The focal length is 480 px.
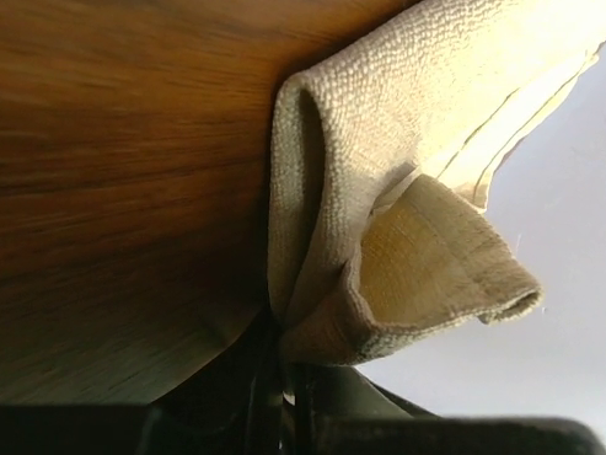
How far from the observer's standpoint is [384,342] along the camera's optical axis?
9.1 centimetres

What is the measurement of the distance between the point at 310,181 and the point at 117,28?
51 mm

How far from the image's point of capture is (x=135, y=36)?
0.141 feet

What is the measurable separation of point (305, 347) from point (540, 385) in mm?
675

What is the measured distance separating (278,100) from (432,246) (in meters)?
0.054

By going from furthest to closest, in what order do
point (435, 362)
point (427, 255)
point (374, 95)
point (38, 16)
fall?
point (435, 362) → point (427, 255) → point (374, 95) → point (38, 16)

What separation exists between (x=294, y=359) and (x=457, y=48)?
7.4cm

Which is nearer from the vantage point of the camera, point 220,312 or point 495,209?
point 220,312

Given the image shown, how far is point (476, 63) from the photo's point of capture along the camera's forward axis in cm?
11.2

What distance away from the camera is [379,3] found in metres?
0.075

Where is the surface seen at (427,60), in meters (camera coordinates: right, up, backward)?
(0.024, 0.032, -0.091)

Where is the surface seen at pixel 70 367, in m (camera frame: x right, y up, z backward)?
(-0.037, -0.022, -0.078)

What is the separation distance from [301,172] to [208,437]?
0.051 meters

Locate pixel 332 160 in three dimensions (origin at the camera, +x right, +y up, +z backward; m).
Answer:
(0.005, 0.012, -0.084)

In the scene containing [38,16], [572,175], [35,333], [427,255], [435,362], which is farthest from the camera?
[435,362]

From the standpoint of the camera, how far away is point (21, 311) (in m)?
0.058

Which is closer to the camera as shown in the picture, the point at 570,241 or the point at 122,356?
the point at 122,356

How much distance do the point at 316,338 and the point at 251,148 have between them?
0.161 ft

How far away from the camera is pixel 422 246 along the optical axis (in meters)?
0.108

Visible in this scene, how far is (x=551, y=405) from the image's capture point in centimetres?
65.1

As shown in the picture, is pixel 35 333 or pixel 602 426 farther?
pixel 602 426

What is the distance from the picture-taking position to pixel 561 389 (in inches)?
25.25

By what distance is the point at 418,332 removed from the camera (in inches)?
3.57
